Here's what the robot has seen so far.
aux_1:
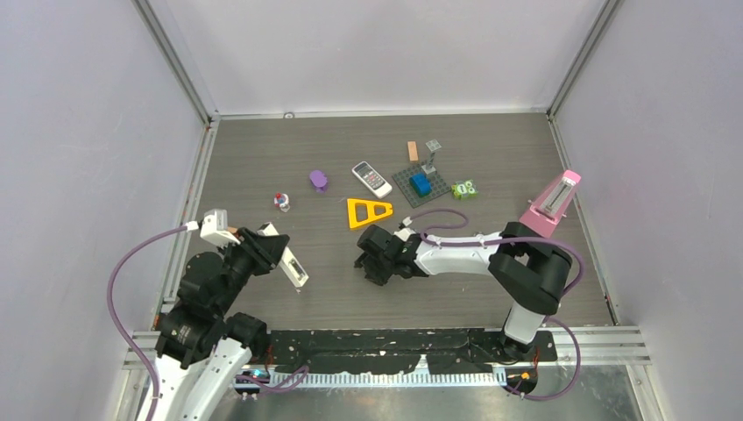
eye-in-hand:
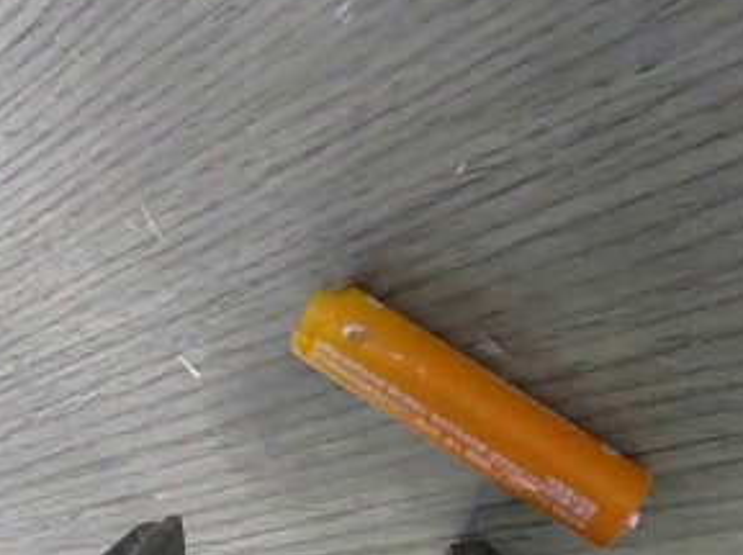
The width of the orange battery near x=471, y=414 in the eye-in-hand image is 1.0 centimeters.
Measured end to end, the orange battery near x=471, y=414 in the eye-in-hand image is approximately 4.5 centimeters.
